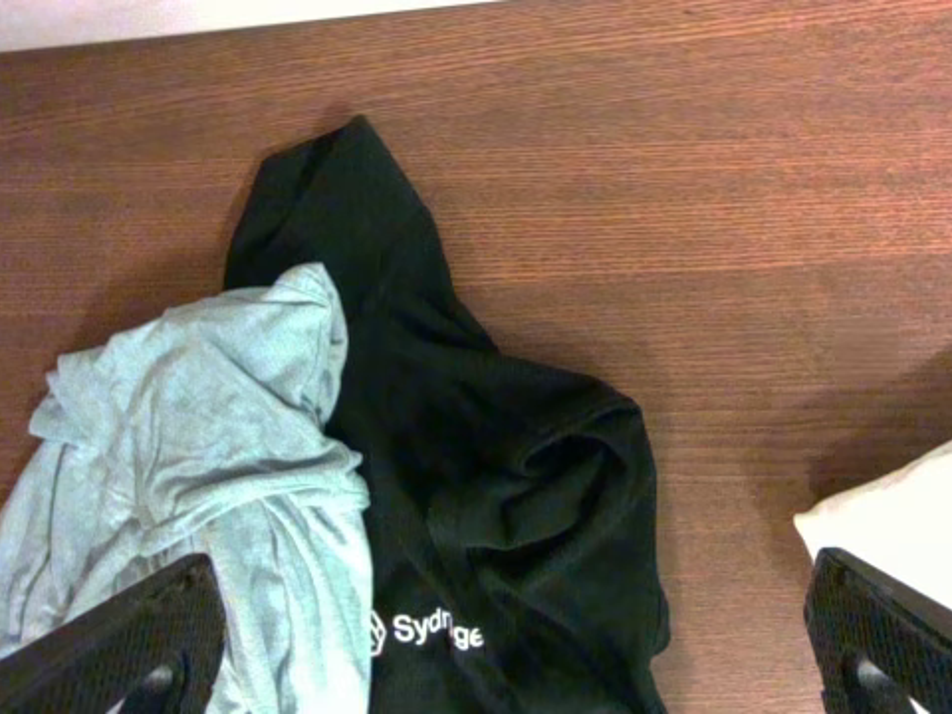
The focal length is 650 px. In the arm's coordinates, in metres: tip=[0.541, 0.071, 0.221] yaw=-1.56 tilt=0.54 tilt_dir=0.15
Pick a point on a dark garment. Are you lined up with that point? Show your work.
Dark garment: at (520, 623)
Where the gripper would land: (552, 468)
Gap right in the picture ≈ -0.014 m
Gap up in the picture ≈ -0.071 m
Picture right, in the arm's axes = (cos(yaw), sin(yaw)) = (cos(-1.56), sin(-1.56)) = (0.011, -1.000)
Picture up, in the arm's axes = (-sin(yaw), cos(yaw)) = (1.000, 0.011)
Move = gap right × picture right + gap up × picture up = -0.014 × (0.011, -1.000) + (-0.071) × (1.000, 0.011) = (-0.071, 0.013) m
Target = tip + move = (0.541, 0.071) + (-0.071, 0.013) = (0.470, 0.084) m
Length of the move = √((-0.071)² + 0.013²) = 0.072 m
Lined up (within 0.02 m)? 0.072 ≥ 0.02, so no
